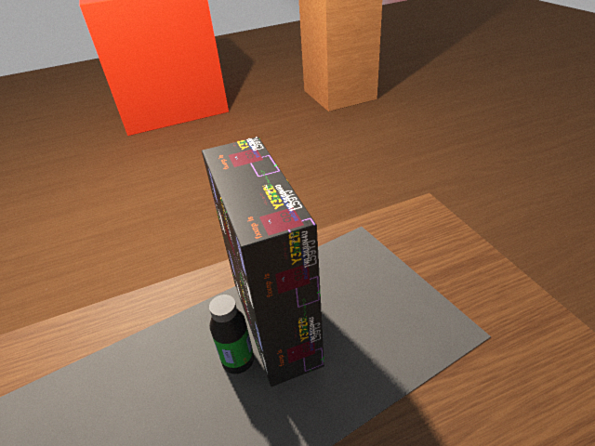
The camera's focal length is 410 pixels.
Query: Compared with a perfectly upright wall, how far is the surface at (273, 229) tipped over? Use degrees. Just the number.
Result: 90
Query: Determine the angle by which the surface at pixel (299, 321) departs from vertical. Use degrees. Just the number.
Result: 0
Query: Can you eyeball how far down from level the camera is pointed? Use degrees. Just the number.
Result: 40
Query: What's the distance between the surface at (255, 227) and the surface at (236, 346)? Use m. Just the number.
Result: 0.19
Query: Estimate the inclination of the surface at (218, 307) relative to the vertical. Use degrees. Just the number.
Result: 90
